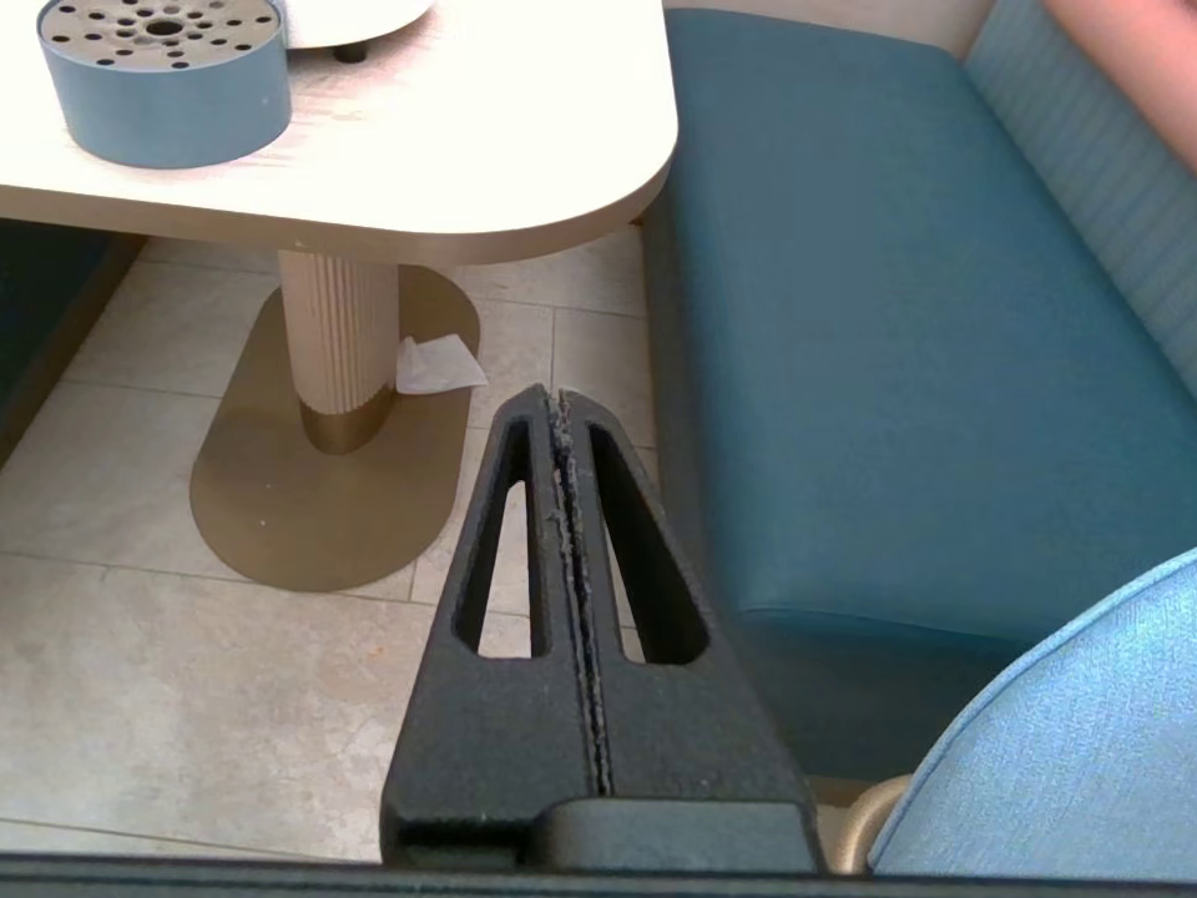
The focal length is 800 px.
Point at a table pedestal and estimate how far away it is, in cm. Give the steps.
Position in the image: (333, 453)
Opposite edges: (221, 403), (461, 448)
Size in the image = sqrt((461 - 221)^2 + (448 - 403)^2) = 244 px
Real size: about 38.1 cm
Distance from the camera = focal length * real size / size in the image = 800 * 38.1 / 244 = 124.9 cm
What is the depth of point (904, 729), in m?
0.72
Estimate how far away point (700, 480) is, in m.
0.77
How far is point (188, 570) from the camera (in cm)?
105.1
